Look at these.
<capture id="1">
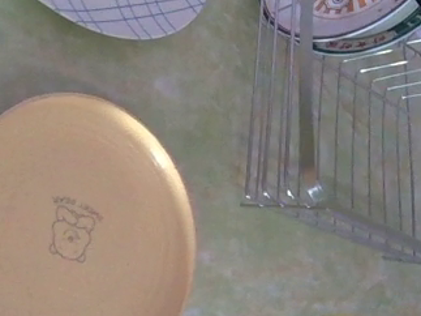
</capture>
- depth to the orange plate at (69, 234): 373 mm
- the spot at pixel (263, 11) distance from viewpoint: 569 mm
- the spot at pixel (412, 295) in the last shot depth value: 667 mm
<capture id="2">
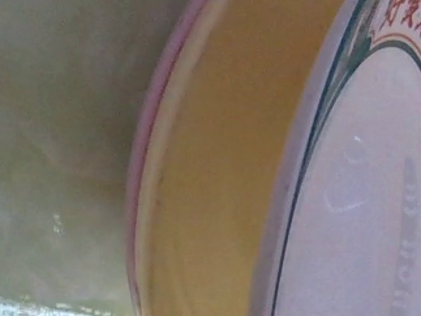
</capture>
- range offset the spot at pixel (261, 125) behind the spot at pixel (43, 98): 21 mm
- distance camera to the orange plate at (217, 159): 144 mm
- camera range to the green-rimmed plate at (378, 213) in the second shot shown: 175 mm
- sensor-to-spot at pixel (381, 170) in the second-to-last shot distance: 684 mm
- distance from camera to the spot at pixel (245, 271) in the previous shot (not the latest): 489 mm
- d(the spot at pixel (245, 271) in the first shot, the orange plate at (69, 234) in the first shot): 186 mm
